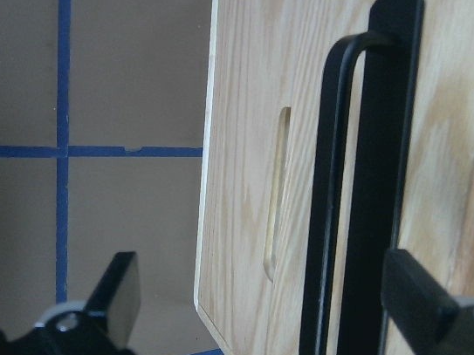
Q1. Operator question: how far should I jog the arm left/right and up/down to center on the handle at (391, 39)?
A1. Needs 2.3 inches right and 3.4 inches up to point at the handle at (391, 39).

Q2. What's the distance from my viewpoint to the handle at (391, 39)?
A2. It's about 7.0 inches away.

